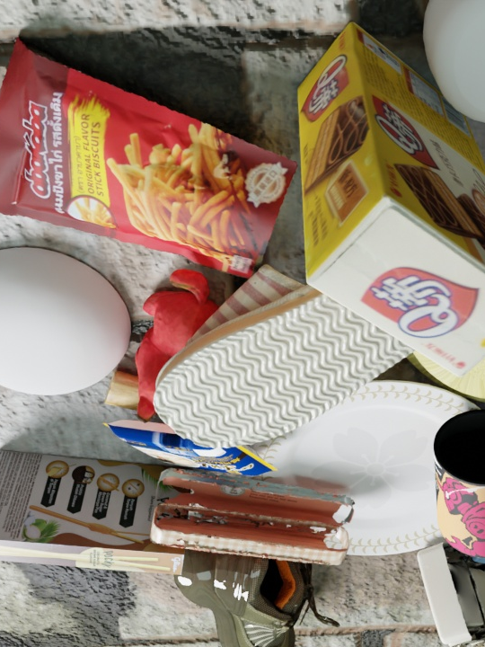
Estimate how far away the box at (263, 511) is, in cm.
75.3
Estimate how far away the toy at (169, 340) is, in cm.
65.5
